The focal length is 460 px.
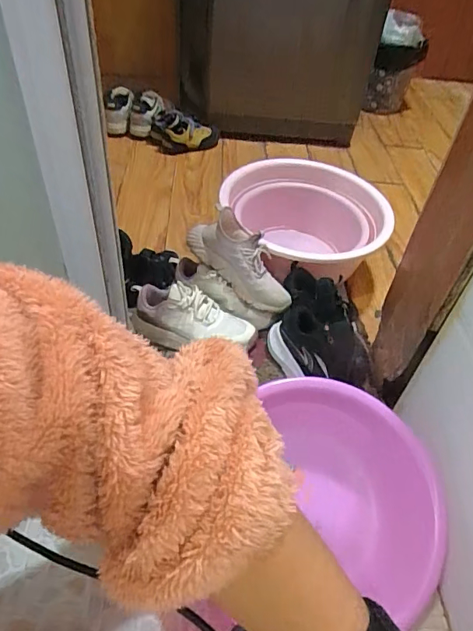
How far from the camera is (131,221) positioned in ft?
4.67

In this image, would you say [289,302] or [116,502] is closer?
[116,502]

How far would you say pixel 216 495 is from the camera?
0.656 feet

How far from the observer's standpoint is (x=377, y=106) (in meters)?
1.85

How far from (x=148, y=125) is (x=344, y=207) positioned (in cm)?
73.6

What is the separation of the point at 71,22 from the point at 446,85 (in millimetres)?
1844

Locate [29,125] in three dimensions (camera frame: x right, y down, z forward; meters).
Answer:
(-0.240, -0.220, 0.538)

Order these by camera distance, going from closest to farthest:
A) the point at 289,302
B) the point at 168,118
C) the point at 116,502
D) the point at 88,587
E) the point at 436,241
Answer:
the point at 116,502 < the point at 88,587 < the point at 436,241 < the point at 289,302 < the point at 168,118

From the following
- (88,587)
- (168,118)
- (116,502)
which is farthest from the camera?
(168,118)

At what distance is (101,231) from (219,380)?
0.49 m

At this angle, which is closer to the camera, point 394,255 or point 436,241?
point 436,241

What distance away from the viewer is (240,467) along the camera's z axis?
0.21 m

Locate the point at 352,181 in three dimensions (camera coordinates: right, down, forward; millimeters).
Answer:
(288, -332, 1148)

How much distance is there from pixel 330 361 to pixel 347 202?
1.644ft

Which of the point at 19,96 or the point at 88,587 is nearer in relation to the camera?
the point at 19,96

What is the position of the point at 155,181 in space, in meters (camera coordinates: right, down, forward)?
(-0.243, -0.401, 1.386)

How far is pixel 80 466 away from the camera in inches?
7.82

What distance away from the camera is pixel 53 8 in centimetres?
45.0

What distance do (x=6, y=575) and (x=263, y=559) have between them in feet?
1.96

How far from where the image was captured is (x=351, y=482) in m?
0.76

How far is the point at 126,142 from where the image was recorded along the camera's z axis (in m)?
1.44

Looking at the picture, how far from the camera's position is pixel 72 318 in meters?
0.21

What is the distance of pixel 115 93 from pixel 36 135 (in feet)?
3.60
